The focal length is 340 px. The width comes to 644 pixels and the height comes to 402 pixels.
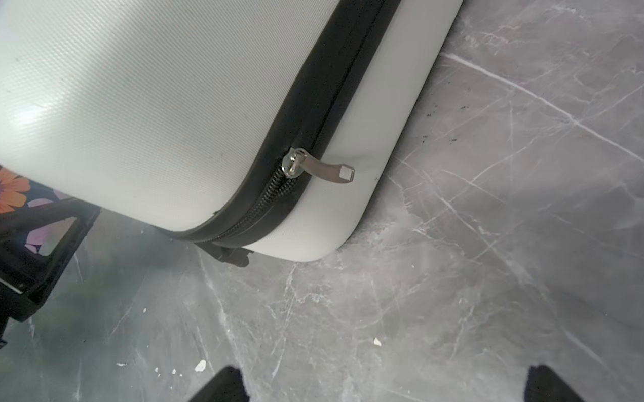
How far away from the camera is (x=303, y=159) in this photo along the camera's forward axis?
172 millimetres

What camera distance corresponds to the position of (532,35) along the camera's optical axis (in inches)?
9.09

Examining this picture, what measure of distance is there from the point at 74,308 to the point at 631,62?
0.640 m

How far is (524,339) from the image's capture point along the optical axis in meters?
0.176

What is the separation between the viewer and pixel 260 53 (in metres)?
0.153

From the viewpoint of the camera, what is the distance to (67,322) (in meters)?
0.506

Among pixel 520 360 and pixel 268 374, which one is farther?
pixel 268 374

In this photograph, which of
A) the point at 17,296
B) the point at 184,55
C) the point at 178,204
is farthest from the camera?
the point at 17,296

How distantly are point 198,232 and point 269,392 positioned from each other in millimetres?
152

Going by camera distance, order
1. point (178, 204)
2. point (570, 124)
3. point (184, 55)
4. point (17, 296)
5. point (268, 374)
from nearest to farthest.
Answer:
point (184, 55)
point (178, 204)
point (570, 124)
point (268, 374)
point (17, 296)

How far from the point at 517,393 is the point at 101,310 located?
0.471 meters

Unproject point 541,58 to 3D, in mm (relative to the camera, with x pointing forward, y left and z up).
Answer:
(221, -160, 97)

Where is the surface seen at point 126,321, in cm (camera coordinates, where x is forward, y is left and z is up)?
(42.5, 21.0, -12.4)

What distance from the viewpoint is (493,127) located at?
8.94 inches

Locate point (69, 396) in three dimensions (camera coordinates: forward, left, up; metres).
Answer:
(0.439, 0.273, -0.202)

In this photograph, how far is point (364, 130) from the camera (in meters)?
0.222

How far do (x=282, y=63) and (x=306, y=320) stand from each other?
0.604 feet

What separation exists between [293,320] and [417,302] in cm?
10.6

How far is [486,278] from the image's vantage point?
0.199m

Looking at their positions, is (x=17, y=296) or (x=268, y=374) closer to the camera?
(x=268, y=374)

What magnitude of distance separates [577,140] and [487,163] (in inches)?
2.21

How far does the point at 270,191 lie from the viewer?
0.581 feet

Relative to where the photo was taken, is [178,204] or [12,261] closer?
[178,204]
